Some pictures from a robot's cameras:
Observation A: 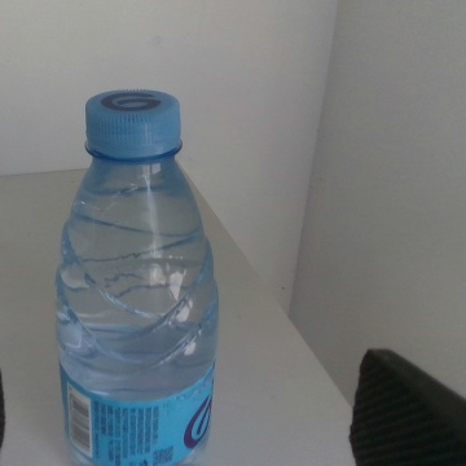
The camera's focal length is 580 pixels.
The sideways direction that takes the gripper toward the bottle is left.
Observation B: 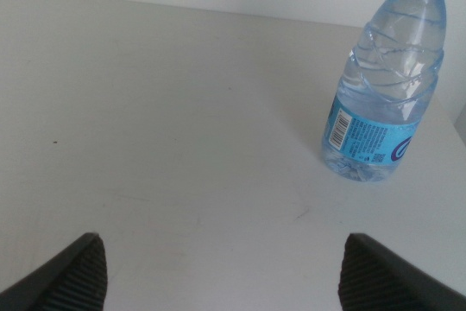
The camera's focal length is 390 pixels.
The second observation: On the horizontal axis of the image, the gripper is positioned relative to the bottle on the left.
